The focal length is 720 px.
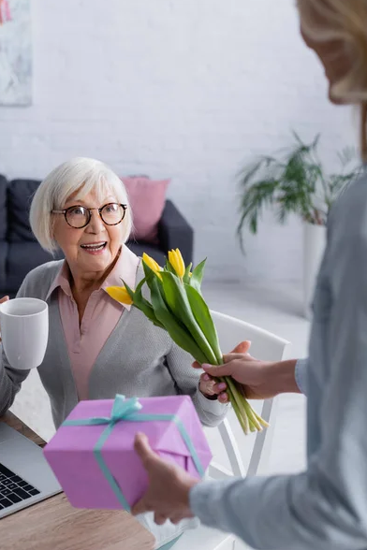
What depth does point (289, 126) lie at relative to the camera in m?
4.80

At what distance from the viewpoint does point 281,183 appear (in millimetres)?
4563

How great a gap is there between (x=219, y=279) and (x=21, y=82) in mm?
1849

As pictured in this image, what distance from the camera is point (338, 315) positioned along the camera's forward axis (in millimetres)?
758

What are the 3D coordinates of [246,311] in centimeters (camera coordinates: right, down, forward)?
(40, 23, 447)

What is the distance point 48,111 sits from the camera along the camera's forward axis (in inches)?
179

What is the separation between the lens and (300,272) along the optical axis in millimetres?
5071

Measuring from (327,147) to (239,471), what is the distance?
3363mm

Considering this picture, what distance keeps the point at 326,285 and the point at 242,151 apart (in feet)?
13.4

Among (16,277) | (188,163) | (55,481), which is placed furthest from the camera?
(188,163)

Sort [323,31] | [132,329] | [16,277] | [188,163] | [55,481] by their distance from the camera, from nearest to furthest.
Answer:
1. [323,31]
2. [55,481]
3. [132,329]
4. [16,277]
5. [188,163]

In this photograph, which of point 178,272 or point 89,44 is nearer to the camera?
point 178,272

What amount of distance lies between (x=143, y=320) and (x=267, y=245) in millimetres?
3313

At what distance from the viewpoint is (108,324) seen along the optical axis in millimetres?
1769

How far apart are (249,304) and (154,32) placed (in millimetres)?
1832

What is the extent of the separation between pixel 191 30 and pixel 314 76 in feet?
2.84

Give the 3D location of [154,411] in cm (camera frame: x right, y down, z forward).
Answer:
(-4, 21, 109)

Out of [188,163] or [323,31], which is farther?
[188,163]

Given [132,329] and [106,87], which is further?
[106,87]

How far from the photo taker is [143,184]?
4.37 m

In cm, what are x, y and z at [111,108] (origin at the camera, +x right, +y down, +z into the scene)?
(-46, -108, 461)

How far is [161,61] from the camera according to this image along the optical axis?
457 cm

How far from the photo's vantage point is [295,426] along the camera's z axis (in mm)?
3193
